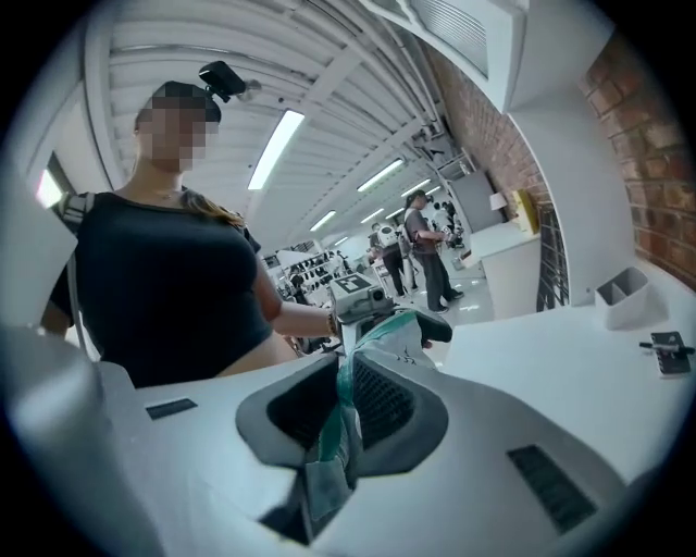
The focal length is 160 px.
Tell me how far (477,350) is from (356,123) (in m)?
2.96

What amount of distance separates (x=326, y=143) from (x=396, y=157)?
176.2cm

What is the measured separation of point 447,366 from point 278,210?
13.148 feet

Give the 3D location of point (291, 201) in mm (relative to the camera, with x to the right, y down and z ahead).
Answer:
(-1243, -1664, 3414)

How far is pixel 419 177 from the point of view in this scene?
3927 mm

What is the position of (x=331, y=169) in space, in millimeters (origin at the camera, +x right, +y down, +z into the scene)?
(-319, -2104, 2906)

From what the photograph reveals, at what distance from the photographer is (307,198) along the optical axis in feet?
11.85

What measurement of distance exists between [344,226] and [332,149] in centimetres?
256.3

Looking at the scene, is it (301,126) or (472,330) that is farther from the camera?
(301,126)

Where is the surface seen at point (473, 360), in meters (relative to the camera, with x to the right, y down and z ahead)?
(0.306, 0.206, 0.315)

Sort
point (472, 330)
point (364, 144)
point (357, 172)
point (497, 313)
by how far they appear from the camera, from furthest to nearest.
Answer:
point (357, 172), point (364, 144), point (497, 313), point (472, 330)

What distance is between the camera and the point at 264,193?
8.670 ft

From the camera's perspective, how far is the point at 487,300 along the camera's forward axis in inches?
65.49

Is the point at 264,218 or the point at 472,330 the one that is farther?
the point at 264,218

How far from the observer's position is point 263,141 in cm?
163.9

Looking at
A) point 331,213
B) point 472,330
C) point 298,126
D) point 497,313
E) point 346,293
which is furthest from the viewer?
point 331,213

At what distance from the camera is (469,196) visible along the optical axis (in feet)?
6.01

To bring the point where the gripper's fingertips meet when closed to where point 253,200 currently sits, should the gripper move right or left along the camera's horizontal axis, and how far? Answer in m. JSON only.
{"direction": "left", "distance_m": 1.730}

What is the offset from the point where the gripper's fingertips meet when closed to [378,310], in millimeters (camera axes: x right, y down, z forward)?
(59, 4, 156)

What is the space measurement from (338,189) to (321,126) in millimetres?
1810

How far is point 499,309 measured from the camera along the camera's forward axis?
1.02 m

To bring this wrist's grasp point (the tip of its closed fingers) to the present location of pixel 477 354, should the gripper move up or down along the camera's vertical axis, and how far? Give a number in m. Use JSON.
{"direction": "down", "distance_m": 0.143}

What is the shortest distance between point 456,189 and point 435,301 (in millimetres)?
1616

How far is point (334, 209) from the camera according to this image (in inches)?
167.78

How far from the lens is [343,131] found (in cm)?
201.2

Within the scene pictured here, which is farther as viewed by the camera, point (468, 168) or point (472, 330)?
point (468, 168)

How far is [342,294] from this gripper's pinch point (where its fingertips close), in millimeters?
159
